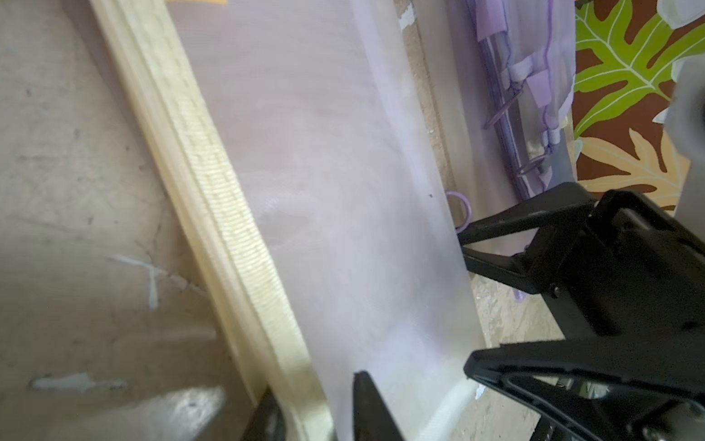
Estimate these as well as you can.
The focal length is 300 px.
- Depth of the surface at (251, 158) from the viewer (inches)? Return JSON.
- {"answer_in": 3.6}
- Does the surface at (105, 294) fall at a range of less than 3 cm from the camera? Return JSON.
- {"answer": false}
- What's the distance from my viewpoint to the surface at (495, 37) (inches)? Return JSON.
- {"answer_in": 7.7}
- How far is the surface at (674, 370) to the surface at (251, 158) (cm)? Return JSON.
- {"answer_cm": 14.7}
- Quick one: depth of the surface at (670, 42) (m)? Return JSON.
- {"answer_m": 0.549}
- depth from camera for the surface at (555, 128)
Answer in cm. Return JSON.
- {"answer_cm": 22.7}
